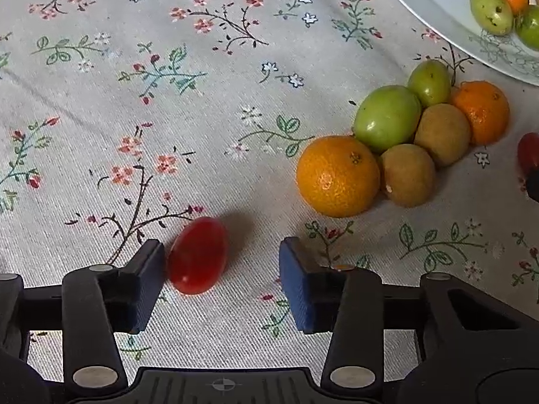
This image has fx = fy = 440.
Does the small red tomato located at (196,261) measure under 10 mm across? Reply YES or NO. NO
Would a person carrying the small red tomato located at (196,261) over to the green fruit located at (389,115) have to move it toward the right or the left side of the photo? right
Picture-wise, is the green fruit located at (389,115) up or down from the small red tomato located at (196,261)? up
